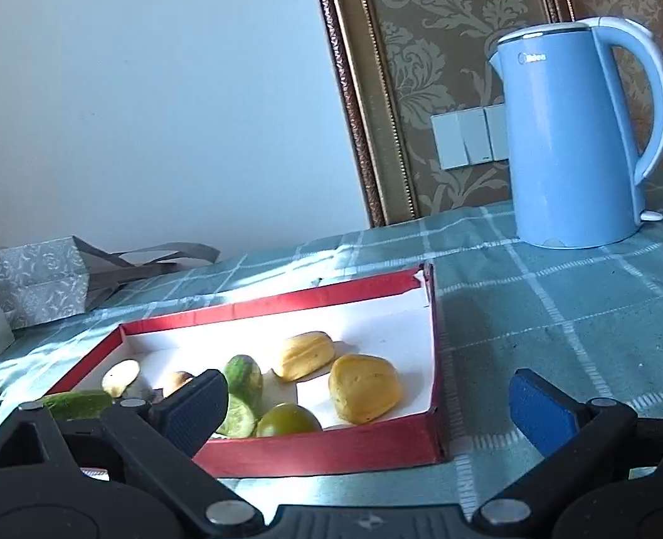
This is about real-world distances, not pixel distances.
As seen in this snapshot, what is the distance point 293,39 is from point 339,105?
14.4cm

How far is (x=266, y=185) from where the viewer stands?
82.4 cm

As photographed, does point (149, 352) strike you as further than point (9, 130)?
No

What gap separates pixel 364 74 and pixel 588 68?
389mm

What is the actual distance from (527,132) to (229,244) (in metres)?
0.589

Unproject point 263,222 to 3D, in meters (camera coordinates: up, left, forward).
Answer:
(0.085, 0.124, 0.846)

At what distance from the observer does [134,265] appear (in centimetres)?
74.9

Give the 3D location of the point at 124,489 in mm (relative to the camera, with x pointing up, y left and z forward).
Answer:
(-32, 31, 59)

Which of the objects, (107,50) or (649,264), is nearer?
(649,264)

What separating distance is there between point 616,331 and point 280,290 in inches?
14.60

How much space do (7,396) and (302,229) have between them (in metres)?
0.561

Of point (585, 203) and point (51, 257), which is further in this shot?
point (51, 257)

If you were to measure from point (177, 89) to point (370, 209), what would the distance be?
0.430m

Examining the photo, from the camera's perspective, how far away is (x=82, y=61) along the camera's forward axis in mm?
819

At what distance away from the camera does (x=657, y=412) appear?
198 millimetres

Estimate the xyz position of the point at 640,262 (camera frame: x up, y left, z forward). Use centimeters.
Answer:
(0.5, -28.1, 36.3)

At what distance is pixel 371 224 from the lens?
0.771 m

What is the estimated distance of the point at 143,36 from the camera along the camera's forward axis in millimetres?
782

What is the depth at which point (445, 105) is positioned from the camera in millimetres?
707

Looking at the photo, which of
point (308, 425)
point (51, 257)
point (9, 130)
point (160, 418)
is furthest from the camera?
point (9, 130)

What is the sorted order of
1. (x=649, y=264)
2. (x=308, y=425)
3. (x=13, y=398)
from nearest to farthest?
(x=308, y=425) < (x=649, y=264) < (x=13, y=398)

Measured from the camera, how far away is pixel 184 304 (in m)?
0.578

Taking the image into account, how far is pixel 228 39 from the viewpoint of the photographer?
75.6 cm
